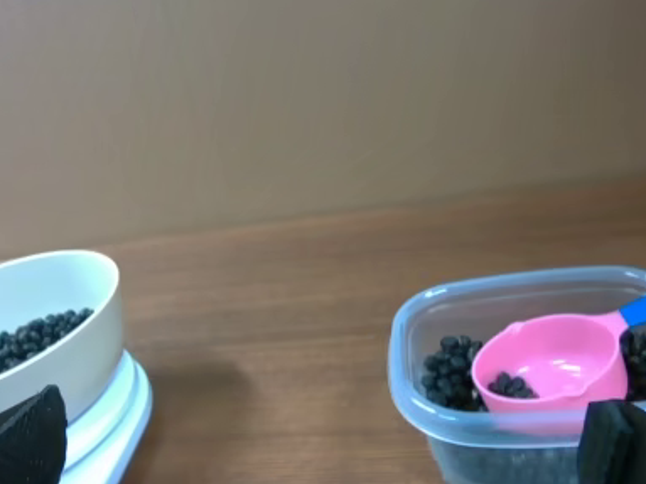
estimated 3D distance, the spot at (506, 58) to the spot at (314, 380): 37.7cm
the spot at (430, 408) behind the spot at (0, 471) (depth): 17.3cm
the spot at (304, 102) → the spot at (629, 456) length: 54.0cm
